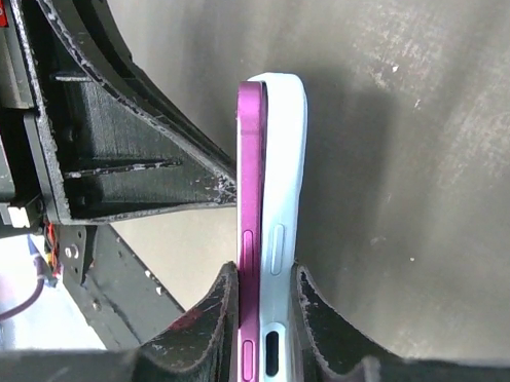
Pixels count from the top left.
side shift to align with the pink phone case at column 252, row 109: left: 4 mm
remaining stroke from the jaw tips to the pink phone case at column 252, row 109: 18 mm
